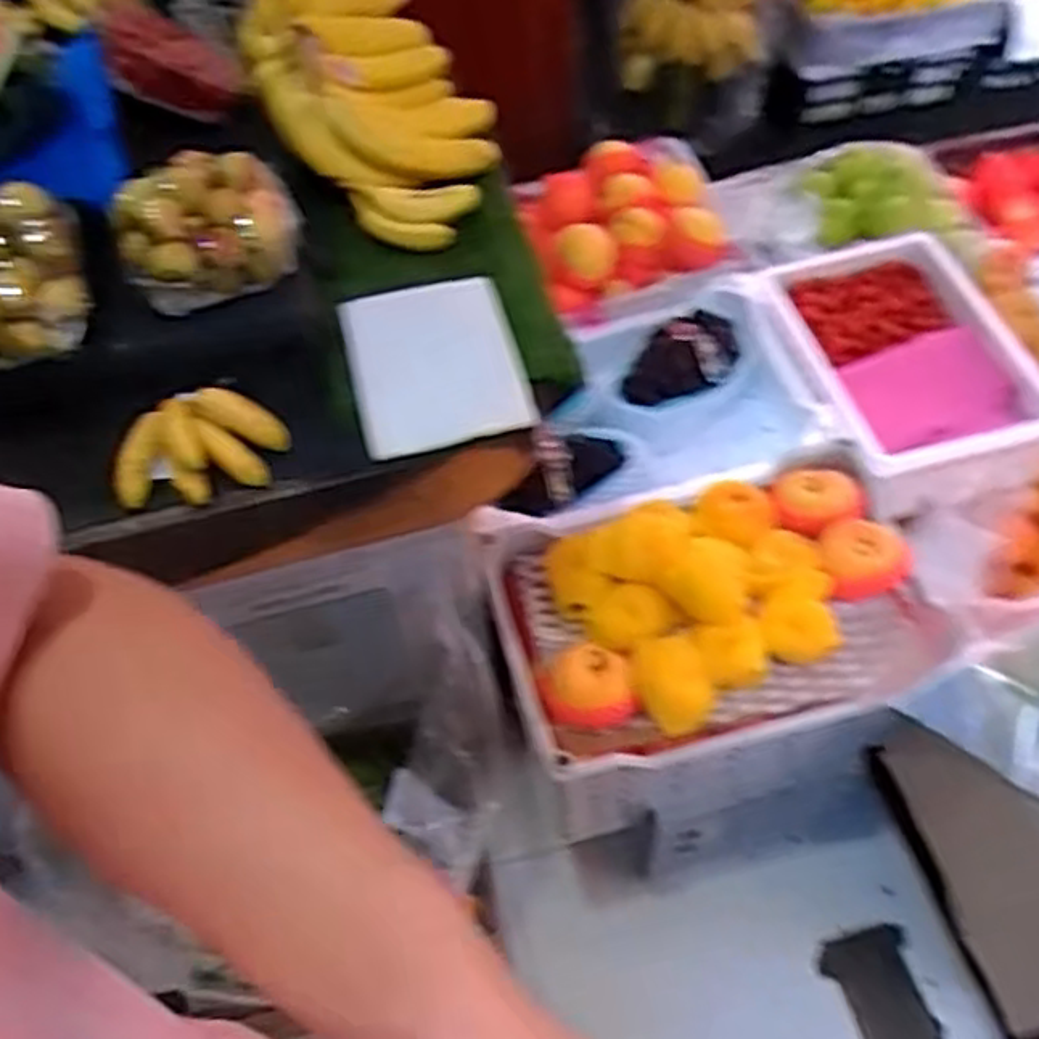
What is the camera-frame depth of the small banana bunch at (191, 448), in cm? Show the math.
Edge pixels: (113, 478), (289, 431)
Actual size parallel to the image plane ≈ 15.7 cm
Apparent size = sqrt((289 - 113)^2 + (478 - 431)^2) = 182 px
Focal length ≈ 1000 px
Depth = focal length * actual size / apparent size = 1000 * 15.7 / 182 = 86.3 cm
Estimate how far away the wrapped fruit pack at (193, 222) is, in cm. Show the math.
Edge pixels: (111, 230), (300, 230)
Actual size parallel to the image plane ≈ 16.5 cm
Apparent size = 300 - 111 = 189 px
Depth = focal length * actual size / apparent size = 1000 * 16.5 / 189 = 87.3 cm
